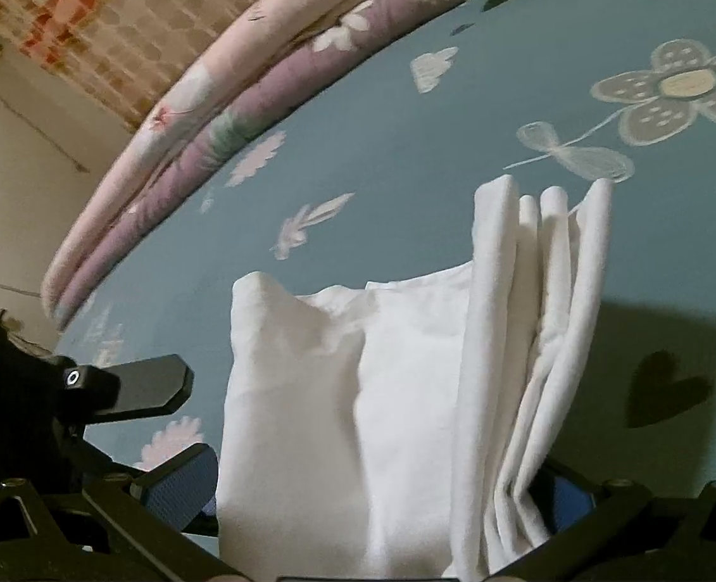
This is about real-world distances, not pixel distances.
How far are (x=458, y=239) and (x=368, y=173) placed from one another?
19.5 cm

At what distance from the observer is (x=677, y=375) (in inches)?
7.17

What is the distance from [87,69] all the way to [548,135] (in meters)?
3.050

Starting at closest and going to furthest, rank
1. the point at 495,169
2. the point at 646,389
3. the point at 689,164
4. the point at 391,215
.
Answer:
1. the point at 646,389
2. the point at 689,164
3. the point at 495,169
4. the point at 391,215

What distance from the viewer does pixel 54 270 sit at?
1392 millimetres

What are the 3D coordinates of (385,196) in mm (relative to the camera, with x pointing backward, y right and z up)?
(-452, 27, 93)

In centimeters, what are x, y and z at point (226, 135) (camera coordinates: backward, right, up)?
(-97.4, -29.0, 34.8)

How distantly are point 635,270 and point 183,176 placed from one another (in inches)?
40.79

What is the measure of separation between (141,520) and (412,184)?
0.401m

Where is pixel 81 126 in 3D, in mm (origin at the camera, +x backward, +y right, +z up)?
(-2675, -1888, 1167)

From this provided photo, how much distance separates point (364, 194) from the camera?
485mm

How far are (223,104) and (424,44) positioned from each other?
48.8cm

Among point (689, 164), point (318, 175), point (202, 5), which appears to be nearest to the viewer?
point (689, 164)

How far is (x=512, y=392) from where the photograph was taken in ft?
0.383

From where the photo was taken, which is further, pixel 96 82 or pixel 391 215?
pixel 96 82

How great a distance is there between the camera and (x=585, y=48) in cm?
39.5

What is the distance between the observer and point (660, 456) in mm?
166

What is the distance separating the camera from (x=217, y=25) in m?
2.274

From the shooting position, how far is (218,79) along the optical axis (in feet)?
2.959

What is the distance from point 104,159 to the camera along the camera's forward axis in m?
2.781

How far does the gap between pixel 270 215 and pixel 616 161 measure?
0.449 m

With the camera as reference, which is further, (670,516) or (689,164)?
(689,164)

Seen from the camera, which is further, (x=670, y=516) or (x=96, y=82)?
(x=96, y=82)
